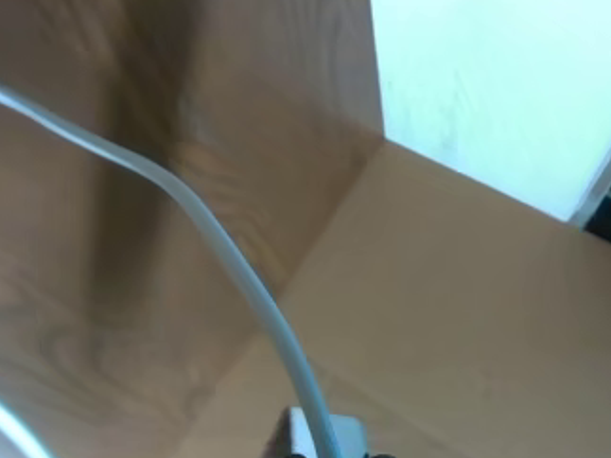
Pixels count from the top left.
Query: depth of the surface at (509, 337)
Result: The camera is separated from the surface at (509, 337) by 945 mm.
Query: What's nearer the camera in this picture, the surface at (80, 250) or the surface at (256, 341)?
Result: Of the surface at (80, 250) and the surface at (256, 341), the lower depth value goes to the surface at (80, 250).
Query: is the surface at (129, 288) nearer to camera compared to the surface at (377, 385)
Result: Yep
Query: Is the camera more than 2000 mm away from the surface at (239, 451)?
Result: Nope
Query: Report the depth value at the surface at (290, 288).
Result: Seen from the camera, the surface at (290, 288) lies at a depth of 1048 mm.
